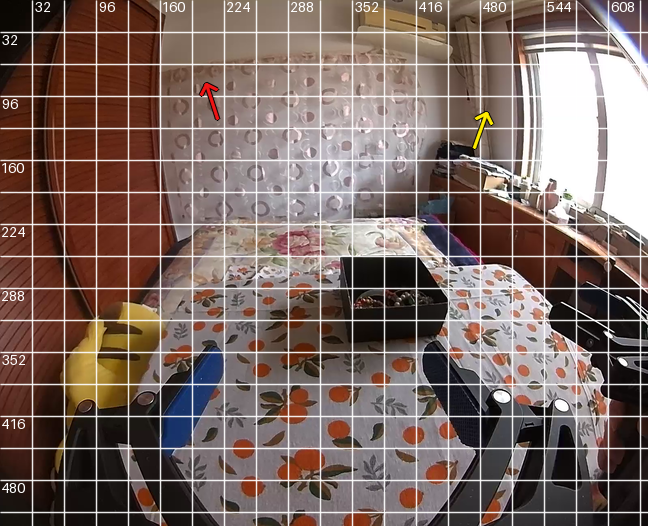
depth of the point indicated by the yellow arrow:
1.5 m.
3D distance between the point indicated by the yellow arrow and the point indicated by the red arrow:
2.4 m.
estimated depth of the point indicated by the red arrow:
1.5 m.
